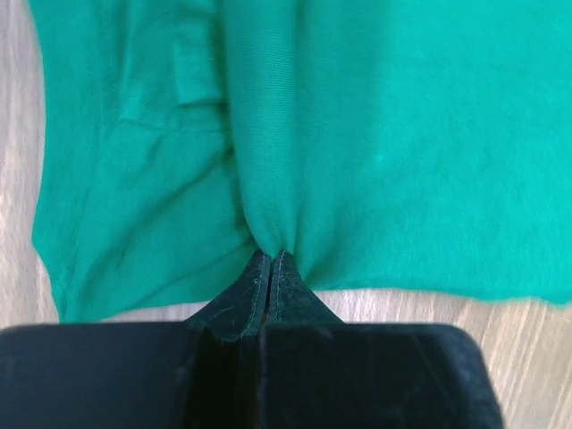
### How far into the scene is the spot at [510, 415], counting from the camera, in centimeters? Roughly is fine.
Roughly 19 cm.

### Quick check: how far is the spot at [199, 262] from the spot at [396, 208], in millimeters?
Roughly 92 mm.

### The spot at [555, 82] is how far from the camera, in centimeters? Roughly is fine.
Roughly 15 cm.

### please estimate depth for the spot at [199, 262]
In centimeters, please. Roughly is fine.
Roughly 16 cm.

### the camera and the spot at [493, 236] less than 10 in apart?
Yes.

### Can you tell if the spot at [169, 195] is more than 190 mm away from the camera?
No.

